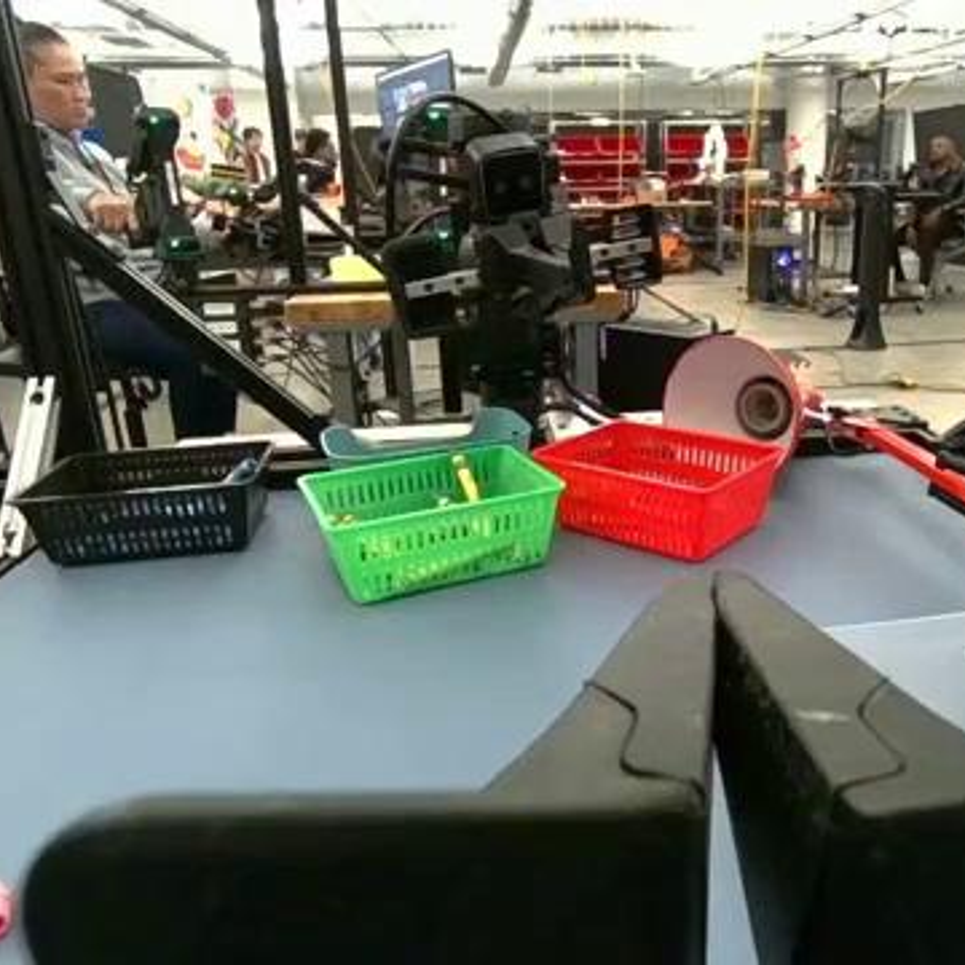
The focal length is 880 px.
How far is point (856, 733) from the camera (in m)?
0.067
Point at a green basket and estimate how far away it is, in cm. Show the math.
Location: (414, 545)
Endpoints: (327, 540), (554, 502)
Size in pixels = √((554 − 327)² + (540 − 502)²) = 230 px
Actual size ≈ 13.8 cm
Depth = focal length × actual size / size in pixels = 880 × 13.8 / 230 = 52.8 cm
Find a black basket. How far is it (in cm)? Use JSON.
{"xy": [140, 505], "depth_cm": 58.2}
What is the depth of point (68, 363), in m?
0.687
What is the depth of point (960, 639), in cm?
36.1
